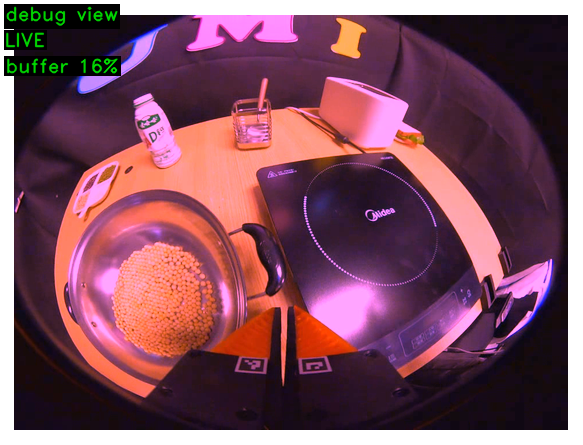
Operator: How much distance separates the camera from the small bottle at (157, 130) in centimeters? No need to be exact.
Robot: 24 centimetres
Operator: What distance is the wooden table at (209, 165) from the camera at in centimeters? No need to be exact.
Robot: 33 centimetres
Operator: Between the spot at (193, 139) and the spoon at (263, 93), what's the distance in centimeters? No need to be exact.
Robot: 22 centimetres
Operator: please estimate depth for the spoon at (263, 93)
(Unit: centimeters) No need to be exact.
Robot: 31 centimetres
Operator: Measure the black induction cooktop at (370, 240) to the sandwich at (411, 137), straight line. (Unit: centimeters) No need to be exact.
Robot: 42 centimetres
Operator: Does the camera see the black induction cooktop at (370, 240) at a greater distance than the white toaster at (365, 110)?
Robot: no
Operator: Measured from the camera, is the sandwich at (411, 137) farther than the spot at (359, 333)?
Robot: yes
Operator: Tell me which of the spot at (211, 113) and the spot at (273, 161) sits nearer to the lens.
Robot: the spot at (273, 161)
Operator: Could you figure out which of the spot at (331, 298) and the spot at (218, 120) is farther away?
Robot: the spot at (218, 120)
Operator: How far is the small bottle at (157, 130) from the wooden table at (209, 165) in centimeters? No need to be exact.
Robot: 14 centimetres
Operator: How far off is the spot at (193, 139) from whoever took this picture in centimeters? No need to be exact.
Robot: 39 centimetres
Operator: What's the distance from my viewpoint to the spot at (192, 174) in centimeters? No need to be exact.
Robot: 31 centimetres
